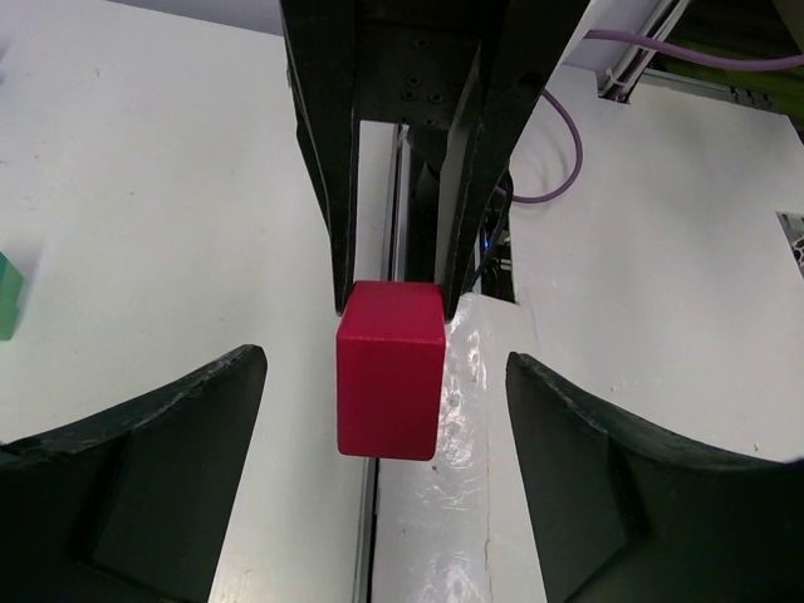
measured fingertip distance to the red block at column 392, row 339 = 1.5 cm
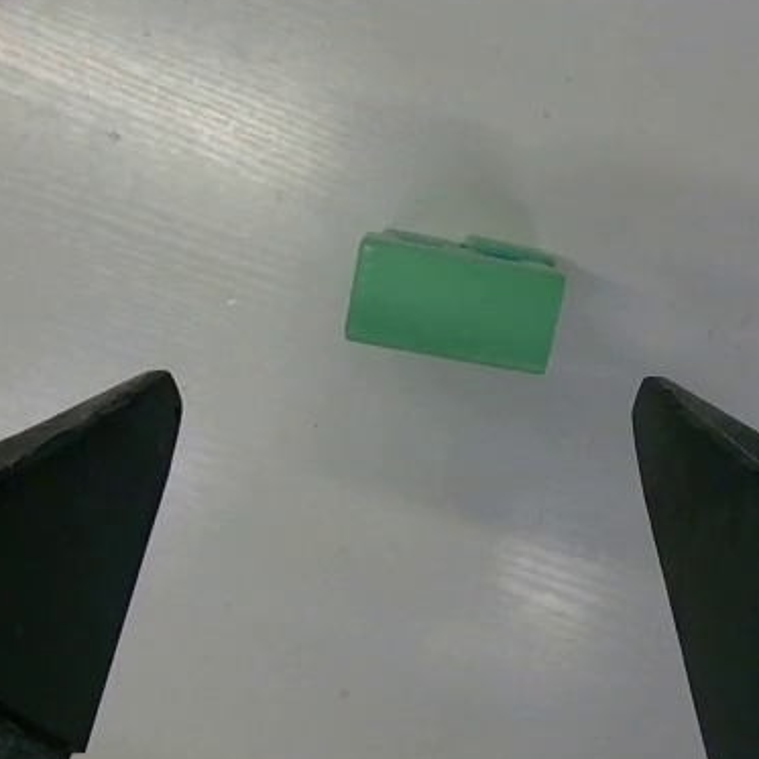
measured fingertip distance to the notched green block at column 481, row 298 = 8.1 cm
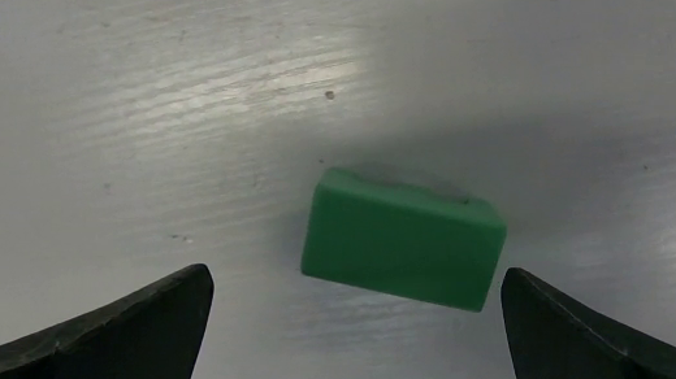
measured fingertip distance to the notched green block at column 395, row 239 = 1.8 cm
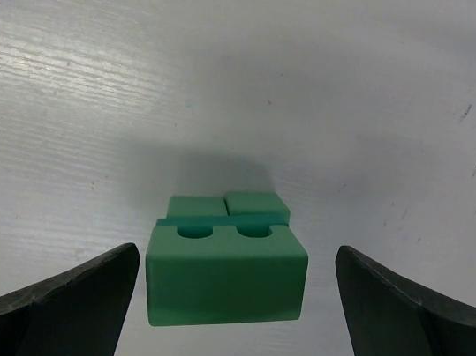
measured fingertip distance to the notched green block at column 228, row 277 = 2.4 cm
